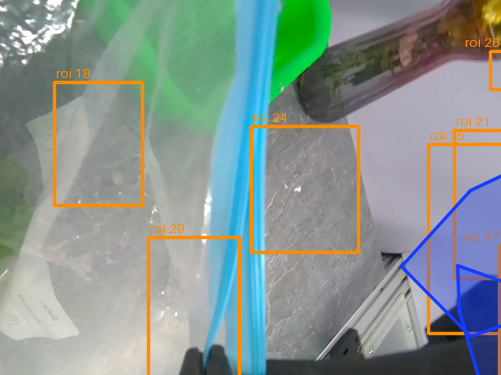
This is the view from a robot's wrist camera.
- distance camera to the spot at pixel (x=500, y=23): 12.6 inches
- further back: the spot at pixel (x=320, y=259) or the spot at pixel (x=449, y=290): the spot at pixel (x=449, y=290)
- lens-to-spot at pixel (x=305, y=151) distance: 18.7 inches
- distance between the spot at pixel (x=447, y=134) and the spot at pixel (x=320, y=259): 11.0 inches
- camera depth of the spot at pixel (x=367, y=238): 22.7 inches
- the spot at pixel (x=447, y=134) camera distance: 20.7 inches
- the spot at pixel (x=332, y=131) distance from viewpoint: 21.0 inches
